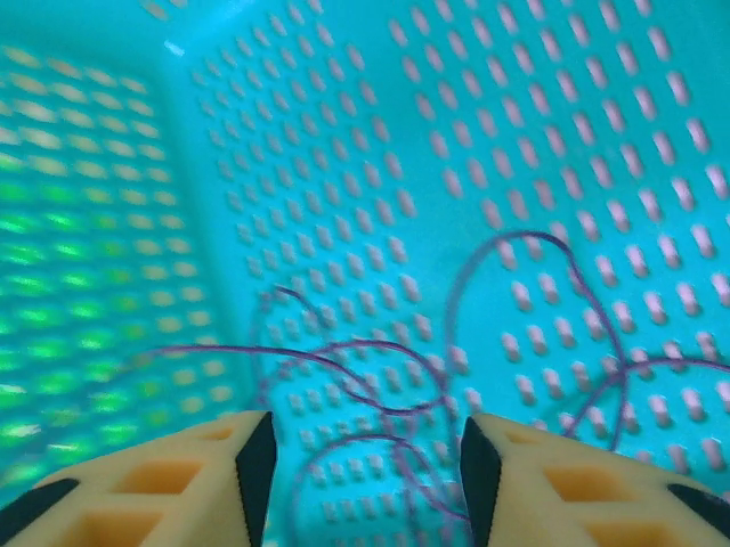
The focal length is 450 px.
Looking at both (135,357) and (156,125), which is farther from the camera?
(156,125)

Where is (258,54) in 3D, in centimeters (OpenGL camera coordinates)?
(-4.4, 9.2, -18.6)

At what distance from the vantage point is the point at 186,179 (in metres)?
0.193

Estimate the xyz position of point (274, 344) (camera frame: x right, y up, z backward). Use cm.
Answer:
(-3.7, -3.0, -18.7)

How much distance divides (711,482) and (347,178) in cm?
15.2

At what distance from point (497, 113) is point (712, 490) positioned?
0.435ft

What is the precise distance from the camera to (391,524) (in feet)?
0.557

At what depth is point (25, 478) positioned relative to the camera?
12.4 centimetres

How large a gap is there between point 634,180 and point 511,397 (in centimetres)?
7.9

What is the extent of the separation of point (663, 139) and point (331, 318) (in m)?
0.126

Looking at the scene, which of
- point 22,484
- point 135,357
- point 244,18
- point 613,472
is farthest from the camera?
point 244,18

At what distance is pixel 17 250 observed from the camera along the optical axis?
0.457 ft

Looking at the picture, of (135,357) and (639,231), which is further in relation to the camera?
(135,357)

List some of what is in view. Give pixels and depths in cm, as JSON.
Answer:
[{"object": "teal basket", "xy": [343, 137], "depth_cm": 17.3}]

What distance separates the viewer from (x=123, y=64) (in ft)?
0.607

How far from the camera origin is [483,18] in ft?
0.495

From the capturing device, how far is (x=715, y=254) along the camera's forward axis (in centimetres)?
12.8

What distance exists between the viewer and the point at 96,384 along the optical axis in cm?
14.5
